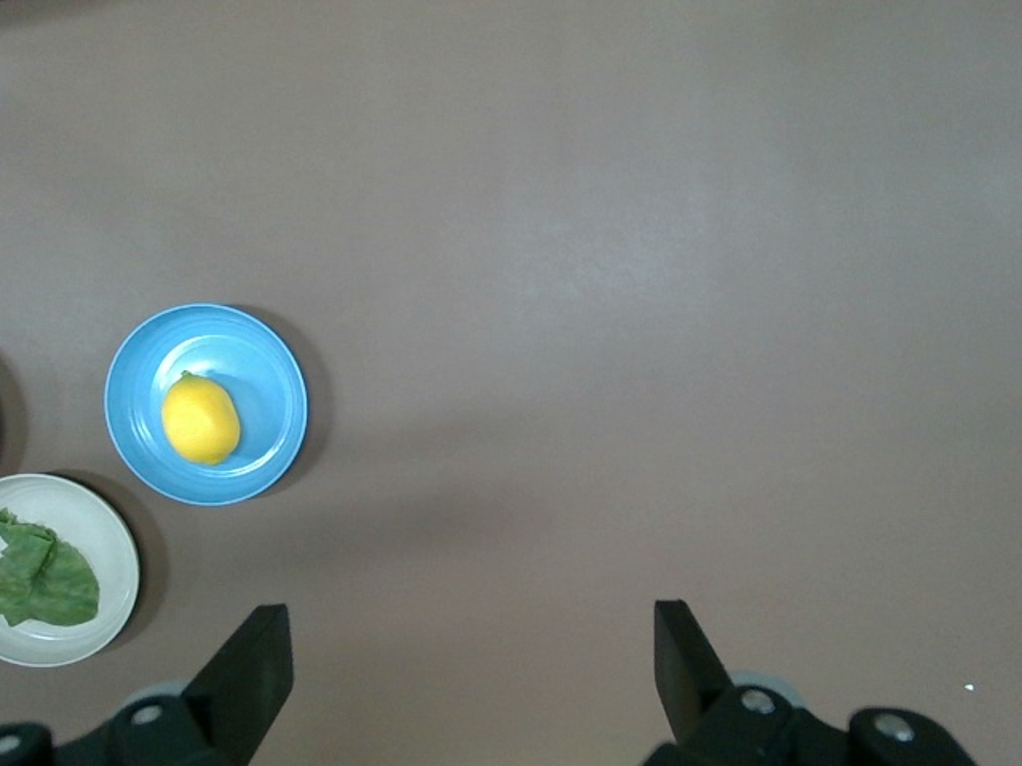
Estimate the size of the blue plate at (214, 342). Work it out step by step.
Physical size ≈ 19.7 cm
Edges: (106, 404), (307, 404)
Size in pixels = 307 − 106 = 201 px
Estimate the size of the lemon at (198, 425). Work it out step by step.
Physical size ≈ 7.3 cm
Edges: (183, 457), (218, 385)
Size in pixels = √((218 − 183)² + (457 − 385)²) = 80 px
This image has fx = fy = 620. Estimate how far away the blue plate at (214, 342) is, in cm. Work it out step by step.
Distance = focal length × physical size / size in pixels = 620 × 19.7 / 201 = 60.8 cm
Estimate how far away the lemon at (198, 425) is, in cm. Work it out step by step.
Distance = focal length × physical size / size in pixels = 620 × 7.3 / 80 = 56.6 cm
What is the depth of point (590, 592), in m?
0.638
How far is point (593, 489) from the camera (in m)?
0.628
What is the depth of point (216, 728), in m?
0.113
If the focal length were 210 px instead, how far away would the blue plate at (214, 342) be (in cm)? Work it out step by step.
Distance = focal length × physical size / size in pixels = 210 × 19.7 / 201 = 20.6 cm
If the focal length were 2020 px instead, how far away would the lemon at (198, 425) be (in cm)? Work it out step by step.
Distance = focal length × physical size / size in pixels = 2020 × 7.3 / 80 = 184.3 cm
